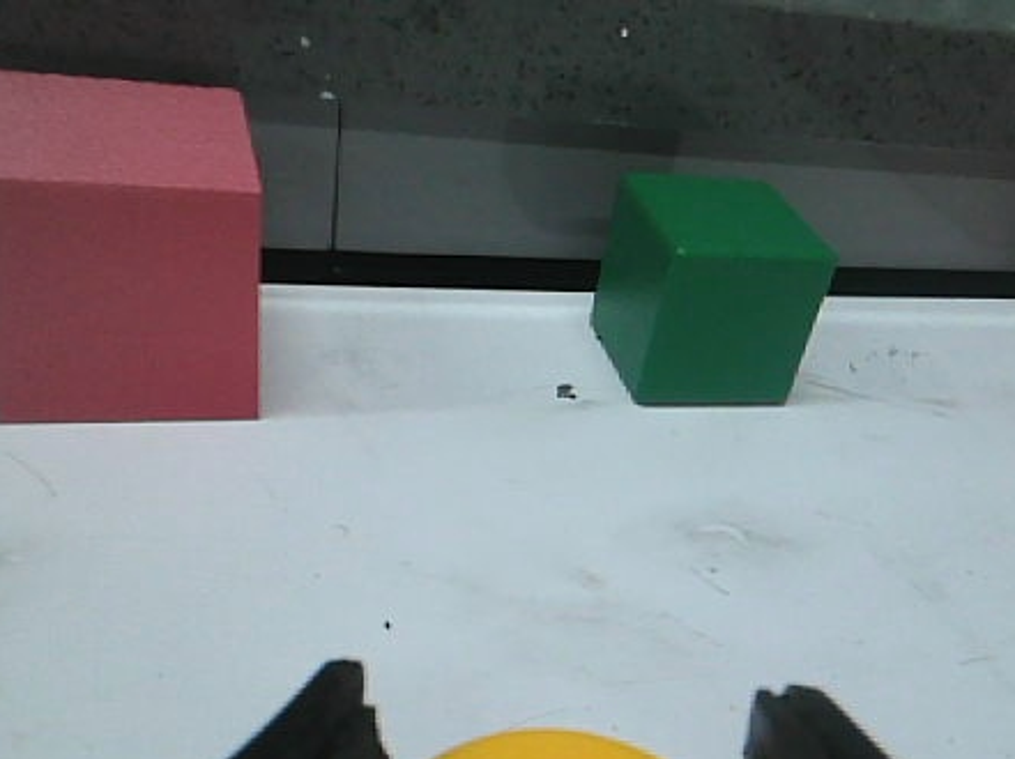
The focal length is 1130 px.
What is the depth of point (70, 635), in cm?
21.6
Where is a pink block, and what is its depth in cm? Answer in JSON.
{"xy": [109, 194], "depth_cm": 23.6}
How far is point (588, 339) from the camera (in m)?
0.346
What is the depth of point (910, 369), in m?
0.372
